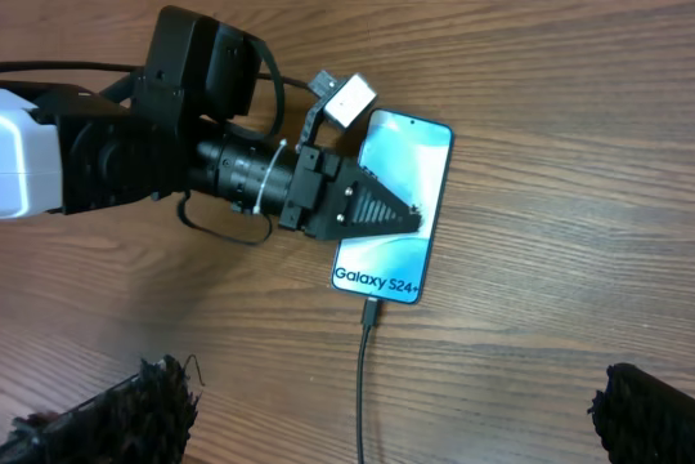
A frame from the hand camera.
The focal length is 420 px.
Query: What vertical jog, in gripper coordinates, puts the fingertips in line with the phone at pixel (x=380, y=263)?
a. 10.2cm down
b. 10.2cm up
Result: a
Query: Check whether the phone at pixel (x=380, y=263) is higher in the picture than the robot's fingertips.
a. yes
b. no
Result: a
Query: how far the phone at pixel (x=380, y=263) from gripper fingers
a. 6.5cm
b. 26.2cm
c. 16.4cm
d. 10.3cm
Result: b
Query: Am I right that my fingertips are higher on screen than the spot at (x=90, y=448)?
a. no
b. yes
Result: b
